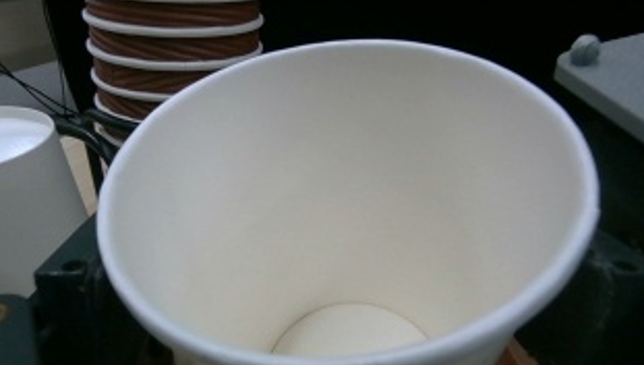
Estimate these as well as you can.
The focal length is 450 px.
Query: How much distance separates the camera from the point at (9,245)? Measure in millimetres.
Result: 149 mm
Query: Locate any cup with one point.
Result: (346,200)
